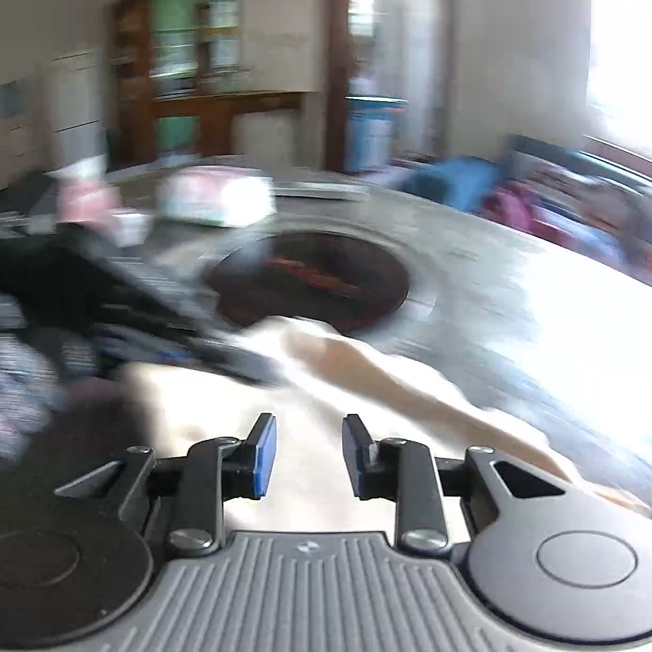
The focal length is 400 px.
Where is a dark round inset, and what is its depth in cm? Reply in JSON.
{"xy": [350, 283], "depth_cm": 39.8}
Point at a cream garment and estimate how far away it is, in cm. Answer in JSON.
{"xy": [335, 375], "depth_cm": 25.2}
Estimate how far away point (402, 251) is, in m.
0.462
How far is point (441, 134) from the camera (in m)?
1.863
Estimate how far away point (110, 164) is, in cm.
408.4
